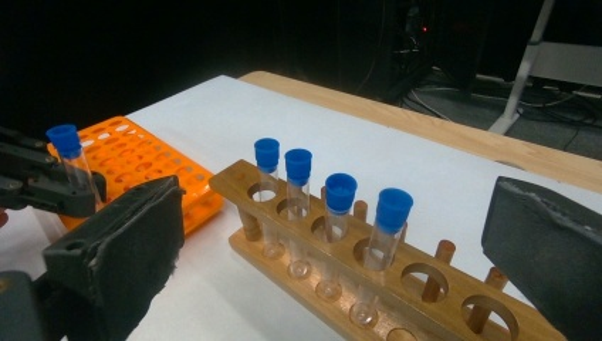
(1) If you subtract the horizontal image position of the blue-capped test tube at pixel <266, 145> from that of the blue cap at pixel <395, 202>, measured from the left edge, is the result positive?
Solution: Yes
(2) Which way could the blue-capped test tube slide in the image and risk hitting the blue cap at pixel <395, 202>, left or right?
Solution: Right
